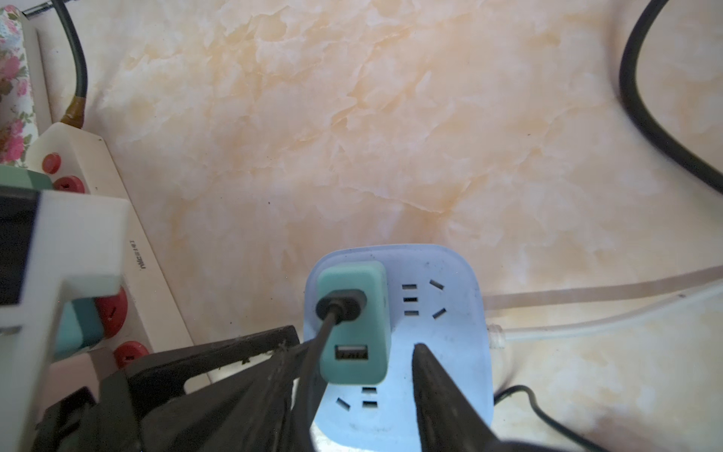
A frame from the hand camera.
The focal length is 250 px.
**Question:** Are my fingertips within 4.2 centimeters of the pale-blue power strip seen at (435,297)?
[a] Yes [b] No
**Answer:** [b] No

